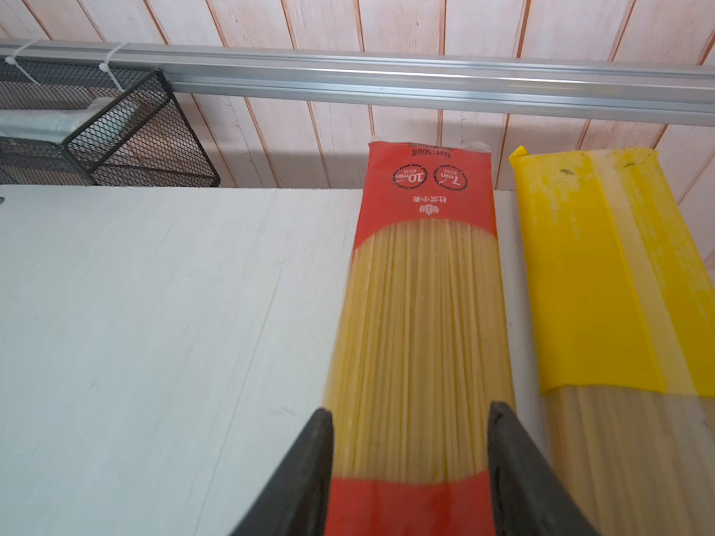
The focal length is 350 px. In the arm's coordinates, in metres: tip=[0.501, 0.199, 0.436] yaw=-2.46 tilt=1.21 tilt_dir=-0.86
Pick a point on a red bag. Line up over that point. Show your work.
Red bag: pixel (418, 309)
Where the gripper would land: (408, 458)
Gap right in the image ≈ 0.006 m
Gap up in the image ≈ 0.055 m
Image right, in the arm's axes = (cos(yaw), sin(yaw)) = (cos(-2.46), sin(-2.46)) = (-0.777, -0.630)
Image up, in the arm's axes = (-sin(yaw), cos(yaw)) = (0.630, -0.777)
Move = gap right * image right + gap up * image up = 0.006 * (-0.777, -0.630) + 0.055 * (0.630, -0.777) = (0.030, -0.047) m
Goal = tip + move = (0.501, 0.199) + (0.030, -0.047) = (0.531, 0.152) m
Distance to move = sqrt(0.030^2 + (-0.047)^2) = 0.056 m
Already lined up (within 0.02 m)? 0.056 >= 0.02, so no
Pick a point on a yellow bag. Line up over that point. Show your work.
Yellow bag: pixel (606, 287)
Where the gripper would land: (408, 458)
Gap right in the image ≈ 0.094 m
Gap up in the image ≈ 0.063 m
Image right, in the arm's axes = (cos(yaw), sin(yaw)) = (cos(-2.46), sin(-2.46)) = (-0.777, -0.630)
Image up, in the arm's axes = (-sin(yaw), cos(yaw)) = (0.630, -0.777)
Move = gap right * image right + gap up * image up = 0.094 * (-0.777, -0.630) + 0.063 * (0.630, -0.777) = (-0.033, -0.108) m
Goal = tip + move = (0.501, 0.199) + (-0.033, -0.108) = (0.468, 0.091) m
Distance to move = sqrt((-0.033)^2 + (-0.108)^2) = 0.113 m
Already lined up (within 0.02 m)? 0.113 >= 0.02, so no
